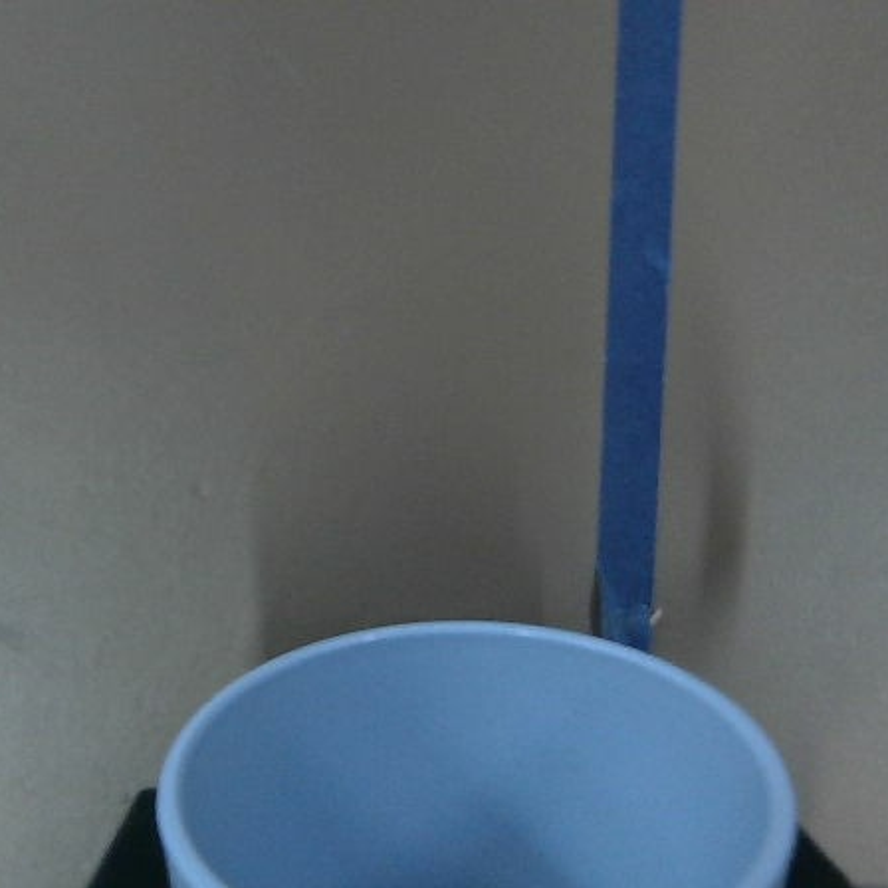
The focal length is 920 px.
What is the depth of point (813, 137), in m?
0.144
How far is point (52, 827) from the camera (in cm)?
16.3
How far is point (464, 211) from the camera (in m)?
0.145
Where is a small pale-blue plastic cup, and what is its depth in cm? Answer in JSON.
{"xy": [446, 783], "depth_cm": 14.4}
